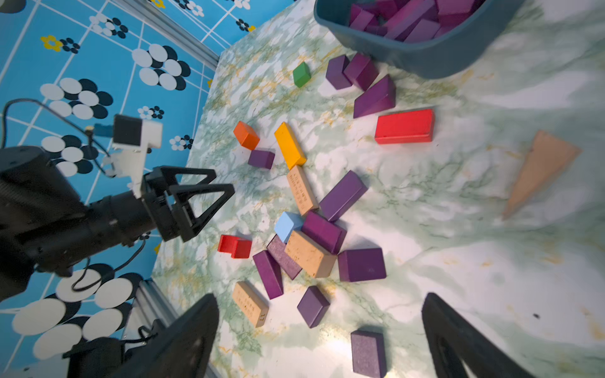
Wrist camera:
Aligning the claw with the red block seen at (402, 128) in the end effector's frame takes 3.7 inches to the right and 1.4 inches up.
Relative to my fingers, the purple brick seen at (349, 189) is on my right.
The sideways correction needed to align the end effector with the orange block seen at (249, 139) is 5.1 inches to the left.
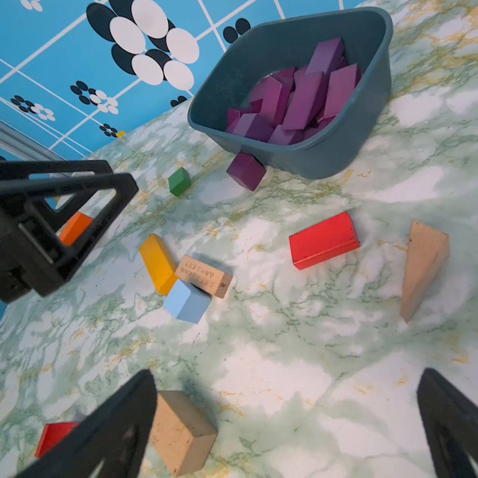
Aligning the claw with the purple cube seen at (246, 170) in the end effector's frame takes 1.6 inches to the left and 0.2 inches up.
Relative to my fingers, the tan block seen at (184, 434) is on my left.
The sideways correction needed to align the end effector with the purple brick seen at (308, 101) is 1.1 inches to the right.
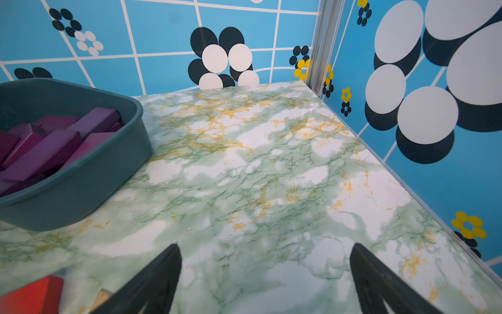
Aligning the claw with the purple cube seen at (95, 139) in the end effector's frame takes 7.8 inches to the left and 0.4 inches up.
Relative to my fingers, the purple brick seen at (53, 152) is on my left.
The sideways correction needed to align the end effector with the shallow slate-blue plastic storage bin seen at (56, 202) is 7.3 inches to the left.
